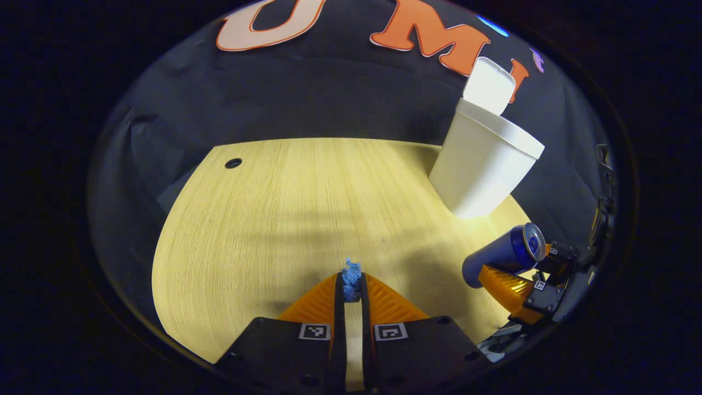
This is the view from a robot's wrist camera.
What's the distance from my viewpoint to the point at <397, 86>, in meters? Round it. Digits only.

0.38

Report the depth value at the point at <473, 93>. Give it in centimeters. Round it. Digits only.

27

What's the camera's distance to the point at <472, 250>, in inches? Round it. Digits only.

11

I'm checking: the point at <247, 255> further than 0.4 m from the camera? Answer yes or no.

No.

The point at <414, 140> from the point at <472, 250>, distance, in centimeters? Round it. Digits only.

45

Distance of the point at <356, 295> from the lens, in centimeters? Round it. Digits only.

11

